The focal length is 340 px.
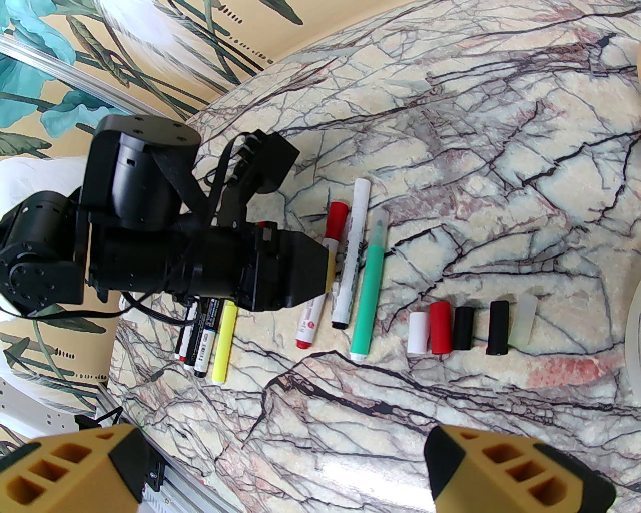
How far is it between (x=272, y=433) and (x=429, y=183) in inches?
11.16

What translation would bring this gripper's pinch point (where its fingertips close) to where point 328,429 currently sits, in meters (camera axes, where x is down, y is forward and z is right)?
(0.100, 0.178, 0.032)

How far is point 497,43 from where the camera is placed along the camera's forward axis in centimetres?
25.0

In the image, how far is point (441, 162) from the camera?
0.896ft

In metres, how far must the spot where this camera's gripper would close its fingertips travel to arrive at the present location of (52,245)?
0.17

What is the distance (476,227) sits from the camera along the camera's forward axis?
0.772 feet

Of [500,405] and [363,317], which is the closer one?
[500,405]

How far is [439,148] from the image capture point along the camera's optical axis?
27.8 cm

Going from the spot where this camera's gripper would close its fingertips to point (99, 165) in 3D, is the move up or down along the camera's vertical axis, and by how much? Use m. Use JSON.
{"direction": "up", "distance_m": 0.102}

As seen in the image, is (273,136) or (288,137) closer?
(273,136)

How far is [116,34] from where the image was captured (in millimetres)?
529

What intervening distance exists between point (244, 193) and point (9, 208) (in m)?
0.69

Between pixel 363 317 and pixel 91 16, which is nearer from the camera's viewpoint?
pixel 363 317

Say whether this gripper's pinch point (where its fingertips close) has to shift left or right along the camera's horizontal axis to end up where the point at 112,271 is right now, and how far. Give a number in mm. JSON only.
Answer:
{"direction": "left", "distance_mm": 117}

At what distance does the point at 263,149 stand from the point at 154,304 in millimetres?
414

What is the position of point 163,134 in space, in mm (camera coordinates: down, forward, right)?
(-72, 175, -73)

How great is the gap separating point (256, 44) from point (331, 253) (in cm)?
50.8

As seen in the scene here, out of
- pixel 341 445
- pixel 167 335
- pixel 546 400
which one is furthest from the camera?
pixel 167 335

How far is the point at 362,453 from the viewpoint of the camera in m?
0.24

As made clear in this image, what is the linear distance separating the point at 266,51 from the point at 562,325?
2.143 feet

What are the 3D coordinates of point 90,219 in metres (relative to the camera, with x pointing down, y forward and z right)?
(-0.024, 0.175, -0.119)

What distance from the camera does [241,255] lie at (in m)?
0.25

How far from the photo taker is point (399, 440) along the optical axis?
0.22m

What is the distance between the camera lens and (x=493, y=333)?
7.60 inches

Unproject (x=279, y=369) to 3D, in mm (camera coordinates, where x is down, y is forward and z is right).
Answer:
(111, 329, -10)

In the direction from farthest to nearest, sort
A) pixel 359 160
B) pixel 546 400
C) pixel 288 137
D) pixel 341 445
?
1. pixel 288 137
2. pixel 359 160
3. pixel 341 445
4. pixel 546 400

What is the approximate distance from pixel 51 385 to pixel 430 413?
2.670 ft
